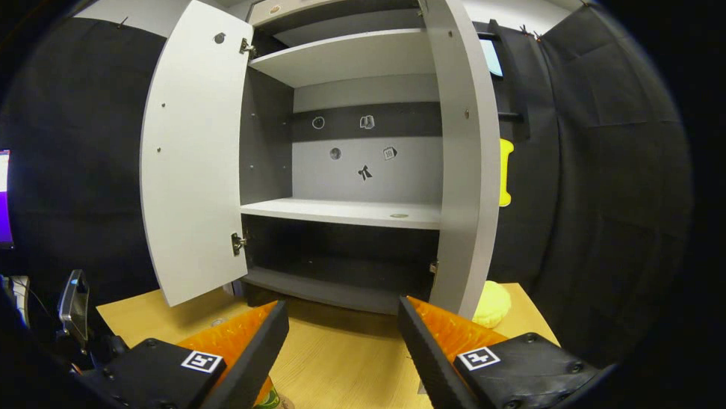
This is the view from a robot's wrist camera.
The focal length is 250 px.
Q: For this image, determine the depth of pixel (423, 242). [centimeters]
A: 73.1
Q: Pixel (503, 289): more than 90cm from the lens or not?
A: nope
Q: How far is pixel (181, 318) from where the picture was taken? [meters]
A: 0.460
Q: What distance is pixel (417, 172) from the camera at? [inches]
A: 25.3
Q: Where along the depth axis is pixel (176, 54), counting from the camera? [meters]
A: 0.268
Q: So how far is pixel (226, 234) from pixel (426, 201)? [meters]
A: 0.528
